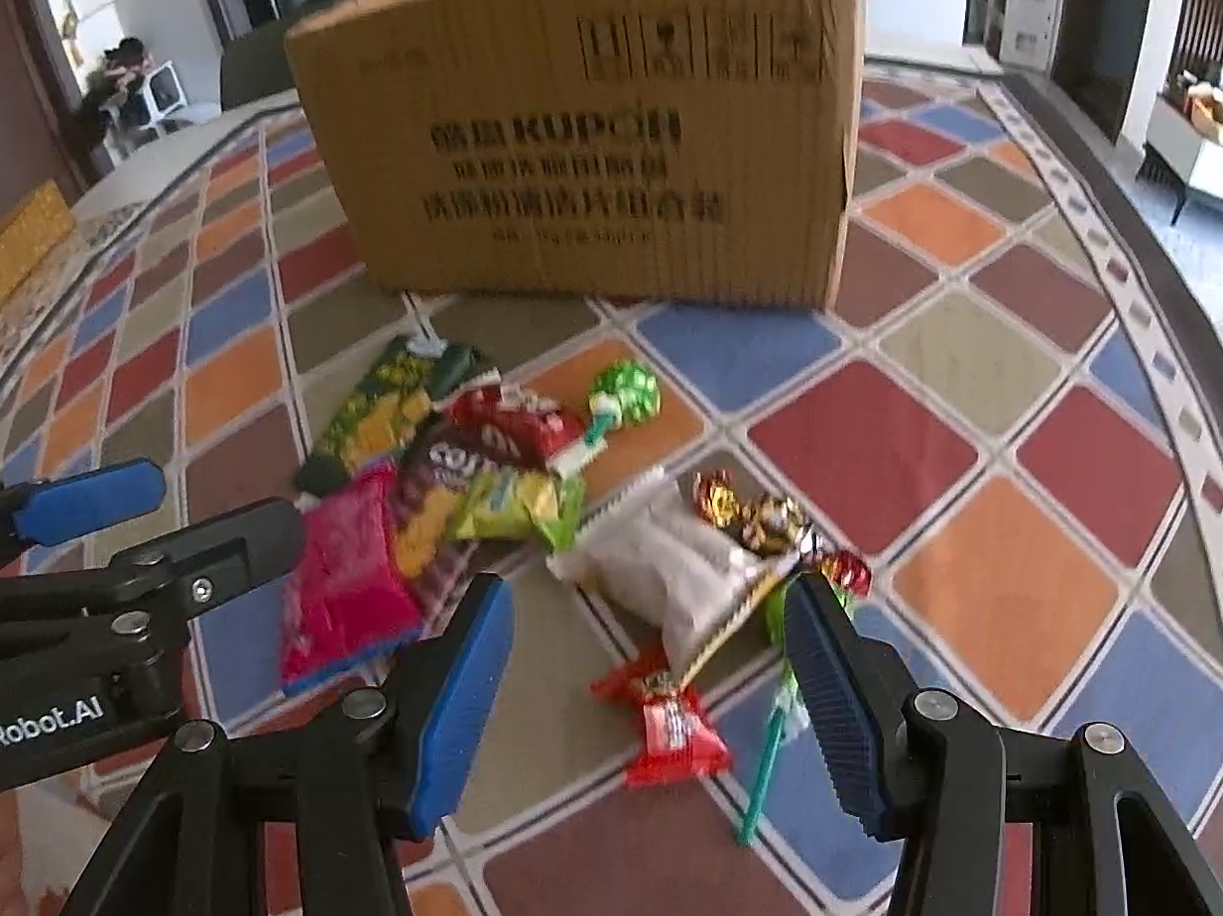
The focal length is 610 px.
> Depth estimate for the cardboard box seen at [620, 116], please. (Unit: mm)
198
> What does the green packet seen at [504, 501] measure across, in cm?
2.3
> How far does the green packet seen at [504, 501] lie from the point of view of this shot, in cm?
18.7
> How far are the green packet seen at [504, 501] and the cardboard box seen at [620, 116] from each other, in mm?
138
